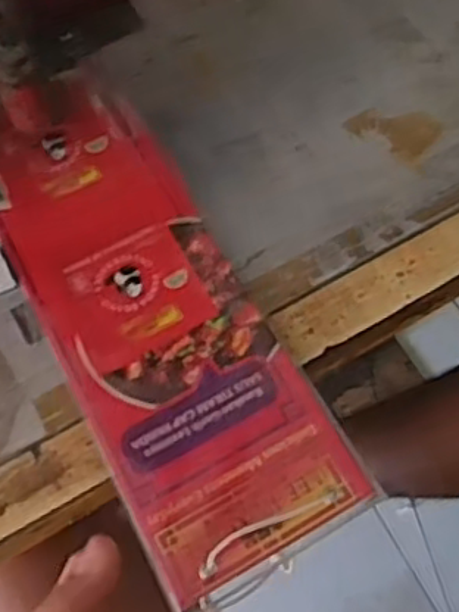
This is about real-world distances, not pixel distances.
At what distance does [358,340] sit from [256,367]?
0.063 meters

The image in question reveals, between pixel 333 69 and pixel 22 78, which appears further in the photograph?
pixel 333 69

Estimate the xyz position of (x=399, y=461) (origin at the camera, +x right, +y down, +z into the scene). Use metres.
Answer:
(0.166, 0.151, 0.810)

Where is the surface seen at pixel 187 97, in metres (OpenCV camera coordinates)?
(-0.025, -0.129, 0.523)

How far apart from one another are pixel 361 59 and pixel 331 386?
91.7 centimetres

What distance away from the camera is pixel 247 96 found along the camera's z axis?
1.705 feet

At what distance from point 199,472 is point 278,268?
0.393 feet

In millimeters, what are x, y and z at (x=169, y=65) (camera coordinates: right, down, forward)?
(-37, -152, 535)

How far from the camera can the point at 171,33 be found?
21.45 inches

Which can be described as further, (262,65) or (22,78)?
(262,65)

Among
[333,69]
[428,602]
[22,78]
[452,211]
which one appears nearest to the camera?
[22,78]

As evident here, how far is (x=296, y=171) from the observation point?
0.492 metres

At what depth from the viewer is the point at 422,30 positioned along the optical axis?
0.533m

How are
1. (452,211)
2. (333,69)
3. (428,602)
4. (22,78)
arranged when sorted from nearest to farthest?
(22,78) → (452,211) → (333,69) → (428,602)

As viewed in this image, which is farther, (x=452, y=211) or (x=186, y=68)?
(x=186, y=68)

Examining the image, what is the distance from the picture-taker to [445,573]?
124.1 centimetres

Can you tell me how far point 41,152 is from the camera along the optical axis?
0.517m

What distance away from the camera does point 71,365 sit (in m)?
0.452

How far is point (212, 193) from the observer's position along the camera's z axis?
0.491 m

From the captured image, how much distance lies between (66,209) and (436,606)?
0.979 metres

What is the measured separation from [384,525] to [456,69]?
907mm

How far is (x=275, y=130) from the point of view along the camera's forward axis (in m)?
0.506

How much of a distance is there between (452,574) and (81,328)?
961mm
